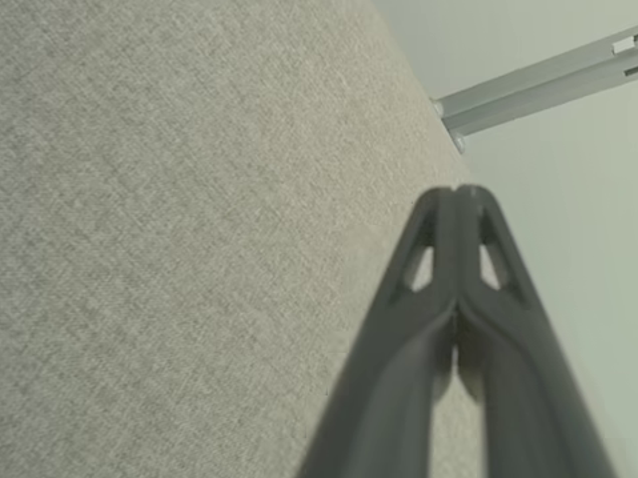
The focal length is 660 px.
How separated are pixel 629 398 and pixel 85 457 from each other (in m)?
1.036

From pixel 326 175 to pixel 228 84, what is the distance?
0.206 feet

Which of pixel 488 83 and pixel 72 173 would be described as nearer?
pixel 72 173

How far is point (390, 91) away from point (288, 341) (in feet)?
0.644

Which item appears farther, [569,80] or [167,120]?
[569,80]

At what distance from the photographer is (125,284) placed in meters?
0.195

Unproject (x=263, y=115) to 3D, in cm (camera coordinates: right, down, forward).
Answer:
(-2.2, -5.0, 26.6)

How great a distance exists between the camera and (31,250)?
0.575ft

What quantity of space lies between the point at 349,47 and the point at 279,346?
0.606 feet

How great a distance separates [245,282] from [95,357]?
0.204ft

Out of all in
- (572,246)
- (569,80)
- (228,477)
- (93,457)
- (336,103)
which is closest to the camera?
(93,457)

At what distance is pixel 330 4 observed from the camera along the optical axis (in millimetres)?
354

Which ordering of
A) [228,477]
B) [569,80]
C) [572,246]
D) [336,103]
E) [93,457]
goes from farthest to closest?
1. [572,246]
2. [569,80]
3. [336,103]
4. [228,477]
5. [93,457]

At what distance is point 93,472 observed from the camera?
0.177 metres

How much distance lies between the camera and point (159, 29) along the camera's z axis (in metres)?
0.230

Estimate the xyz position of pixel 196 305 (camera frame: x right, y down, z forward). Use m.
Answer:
(-0.037, 0.020, 0.214)

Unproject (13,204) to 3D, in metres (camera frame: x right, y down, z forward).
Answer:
(-0.074, -0.009, 0.174)

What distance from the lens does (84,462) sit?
6.91 inches

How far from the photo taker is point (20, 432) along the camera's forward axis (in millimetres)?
165

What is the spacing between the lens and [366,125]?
344mm

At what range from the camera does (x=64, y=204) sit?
18.5 cm

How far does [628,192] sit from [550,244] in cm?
13.3

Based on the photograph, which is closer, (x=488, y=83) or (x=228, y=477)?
(x=228, y=477)
